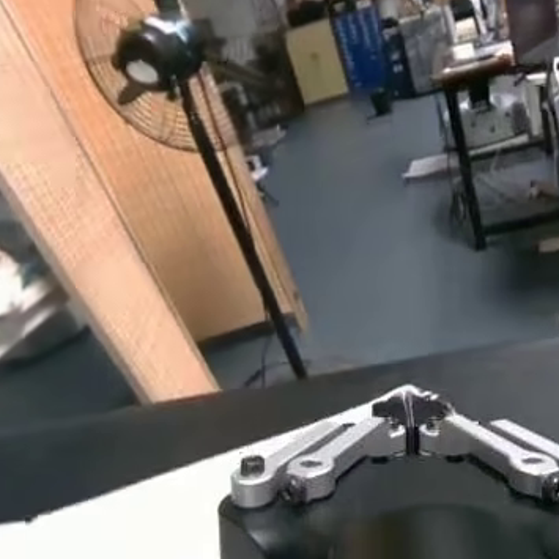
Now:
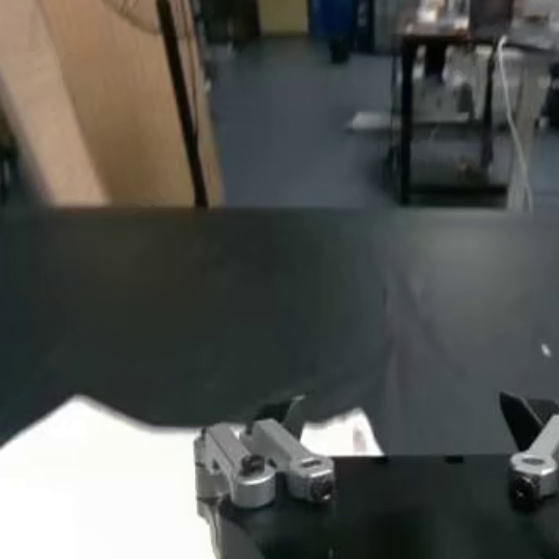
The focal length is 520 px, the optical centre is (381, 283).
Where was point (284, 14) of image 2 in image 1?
[322, 83]
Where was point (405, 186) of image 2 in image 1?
[478, 229]
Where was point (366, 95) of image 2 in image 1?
[416, 140]
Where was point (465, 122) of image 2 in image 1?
[525, 142]
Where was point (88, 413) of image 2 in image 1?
out of view
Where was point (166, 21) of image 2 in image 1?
[201, 141]
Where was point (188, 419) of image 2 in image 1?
out of view
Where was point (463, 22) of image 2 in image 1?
[504, 48]
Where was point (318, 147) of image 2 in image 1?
[380, 205]
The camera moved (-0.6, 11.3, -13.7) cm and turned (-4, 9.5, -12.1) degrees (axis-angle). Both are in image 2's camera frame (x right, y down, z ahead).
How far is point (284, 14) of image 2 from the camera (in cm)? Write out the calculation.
In image 1: (322, 83)
Lens distortion: small
With the camera's turn undone = (322, 83) rotated by (4, -9.5, 12.1) degrees = (280, 16)
Disparity in x = 280 - 284 = -4 px, too small to triangulate
Depth ≈ 630.9 cm
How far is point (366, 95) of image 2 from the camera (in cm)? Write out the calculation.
In image 1: (416, 140)
Lens distortion: small
With the camera's turn undone = (416, 140) rotated by (4, -9.5, 12.1) degrees = (364, 102)
Disparity in y = 102 - 95 = 7 px, too small to triangulate
Depth ≈ 424.6 cm
